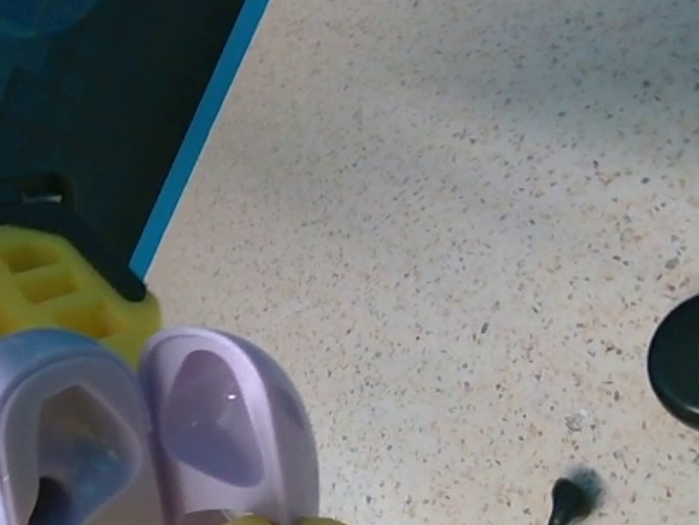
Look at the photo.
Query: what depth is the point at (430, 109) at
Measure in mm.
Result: 405 mm
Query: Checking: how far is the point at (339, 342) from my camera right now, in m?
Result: 0.397 m
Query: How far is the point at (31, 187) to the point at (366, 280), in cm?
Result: 25.6 cm
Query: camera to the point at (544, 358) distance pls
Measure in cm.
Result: 29.5 cm
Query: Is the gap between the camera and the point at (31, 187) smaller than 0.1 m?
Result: no
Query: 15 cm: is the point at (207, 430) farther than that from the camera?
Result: no
